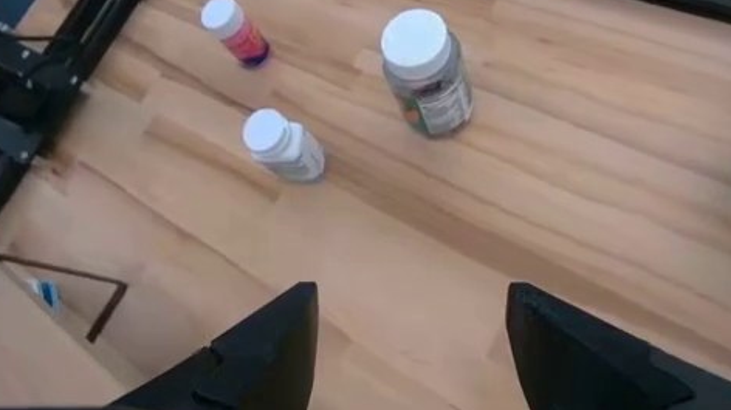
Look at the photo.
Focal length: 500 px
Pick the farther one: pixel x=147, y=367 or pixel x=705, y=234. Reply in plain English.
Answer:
Of the two, pixel x=147, y=367 and pixel x=705, y=234, the farther is pixel x=147, y=367.
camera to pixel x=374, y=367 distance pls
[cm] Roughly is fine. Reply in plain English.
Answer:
The depth of pixel x=374, y=367 is 42 cm.
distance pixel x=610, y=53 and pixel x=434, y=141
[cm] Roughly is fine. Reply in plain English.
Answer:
The segment joining pixel x=610, y=53 and pixel x=434, y=141 has a length of 17 cm.
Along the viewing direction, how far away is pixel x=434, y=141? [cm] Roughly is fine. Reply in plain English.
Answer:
The distance between the lens and pixel x=434, y=141 is 47 cm.
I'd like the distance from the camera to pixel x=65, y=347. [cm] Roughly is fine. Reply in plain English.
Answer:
The range from the camera to pixel x=65, y=347 is 34 cm.
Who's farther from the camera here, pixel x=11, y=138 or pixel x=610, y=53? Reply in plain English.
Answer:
Comparing pixel x=610, y=53 and pixel x=11, y=138, the more distant object is pixel x=11, y=138.
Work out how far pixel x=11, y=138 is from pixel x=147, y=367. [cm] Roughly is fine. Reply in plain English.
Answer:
Between pixel x=11, y=138 and pixel x=147, y=367, the distance is 34 cm.
